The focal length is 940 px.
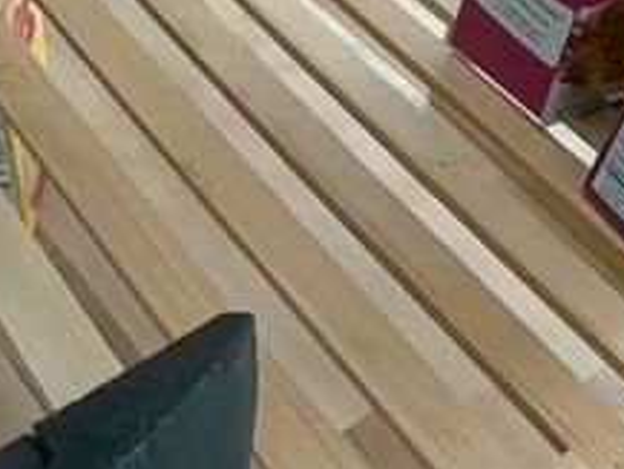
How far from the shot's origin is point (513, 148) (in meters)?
0.250

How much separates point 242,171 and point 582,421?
0.100 meters

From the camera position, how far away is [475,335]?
0.682ft

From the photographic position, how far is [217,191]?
0.227 m

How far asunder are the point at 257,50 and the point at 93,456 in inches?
8.52

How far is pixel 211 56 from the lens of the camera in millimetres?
263

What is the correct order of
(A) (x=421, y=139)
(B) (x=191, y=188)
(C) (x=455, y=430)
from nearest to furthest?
(C) (x=455, y=430) < (B) (x=191, y=188) < (A) (x=421, y=139)

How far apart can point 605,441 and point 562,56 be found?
10.1 cm

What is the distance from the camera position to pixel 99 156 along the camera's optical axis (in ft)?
0.756

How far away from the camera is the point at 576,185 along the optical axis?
0.800 ft

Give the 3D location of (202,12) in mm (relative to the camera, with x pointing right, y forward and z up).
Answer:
(-31, 276, 65)

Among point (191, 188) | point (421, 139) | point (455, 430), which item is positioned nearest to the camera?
point (455, 430)

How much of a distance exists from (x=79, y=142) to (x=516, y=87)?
118 mm

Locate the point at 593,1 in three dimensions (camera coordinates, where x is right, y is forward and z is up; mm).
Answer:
(71, 225, 58)

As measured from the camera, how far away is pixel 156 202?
0.735 ft

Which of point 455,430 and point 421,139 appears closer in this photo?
point 455,430

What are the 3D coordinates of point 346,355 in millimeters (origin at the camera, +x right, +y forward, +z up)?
(8, 199, -25)

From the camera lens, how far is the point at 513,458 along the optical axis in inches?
7.38

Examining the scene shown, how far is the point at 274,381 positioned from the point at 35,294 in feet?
0.175

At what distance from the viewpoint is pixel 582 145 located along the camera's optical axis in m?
0.261

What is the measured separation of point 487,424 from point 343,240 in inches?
2.27
